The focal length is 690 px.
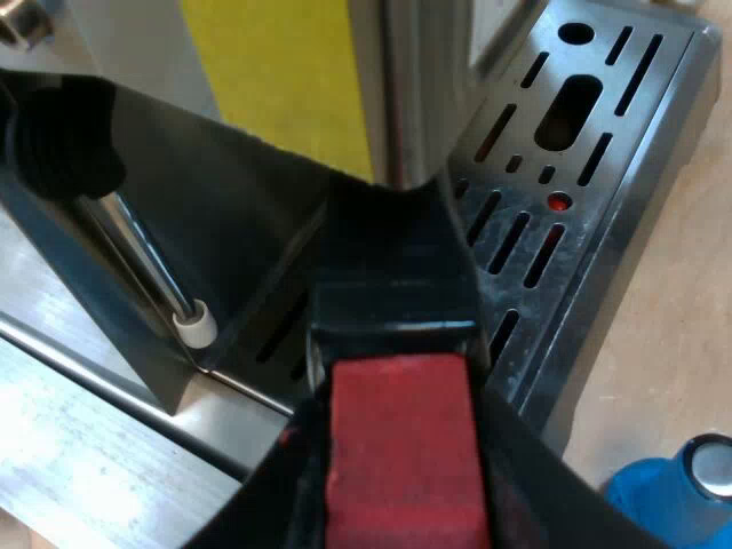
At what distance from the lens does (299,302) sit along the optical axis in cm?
28.3

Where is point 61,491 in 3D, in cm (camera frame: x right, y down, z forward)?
(-11.3, 7.2, 25.3)

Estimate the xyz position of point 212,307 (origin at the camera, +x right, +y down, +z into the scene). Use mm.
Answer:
(-61, 6, 259)

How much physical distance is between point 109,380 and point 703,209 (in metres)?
0.303

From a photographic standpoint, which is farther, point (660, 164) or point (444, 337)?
point (660, 164)

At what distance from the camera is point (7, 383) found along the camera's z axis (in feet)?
0.914

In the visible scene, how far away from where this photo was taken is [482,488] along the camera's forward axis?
0.089m

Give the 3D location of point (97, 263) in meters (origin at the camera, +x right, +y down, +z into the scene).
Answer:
(-0.081, -0.008, 0.204)

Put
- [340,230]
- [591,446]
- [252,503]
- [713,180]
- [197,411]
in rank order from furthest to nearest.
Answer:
[713,180], [591,446], [197,411], [340,230], [252,503]

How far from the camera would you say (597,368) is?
1.053ft

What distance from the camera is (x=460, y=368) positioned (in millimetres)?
98

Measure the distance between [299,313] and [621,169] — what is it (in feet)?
0.518

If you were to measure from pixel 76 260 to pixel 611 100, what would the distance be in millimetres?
255

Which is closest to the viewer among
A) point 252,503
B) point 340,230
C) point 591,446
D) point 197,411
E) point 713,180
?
point 252,503

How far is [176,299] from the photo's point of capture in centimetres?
22.7

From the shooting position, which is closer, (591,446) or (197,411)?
(197,411)

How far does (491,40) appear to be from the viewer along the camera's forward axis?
9.0 cm

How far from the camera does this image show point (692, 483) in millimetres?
223

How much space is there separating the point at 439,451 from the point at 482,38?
2.08 inches

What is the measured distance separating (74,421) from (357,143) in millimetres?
223

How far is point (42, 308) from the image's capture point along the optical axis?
29.6 cm

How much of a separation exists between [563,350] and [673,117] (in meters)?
0.140

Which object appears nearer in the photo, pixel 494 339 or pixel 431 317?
pixel 431 317
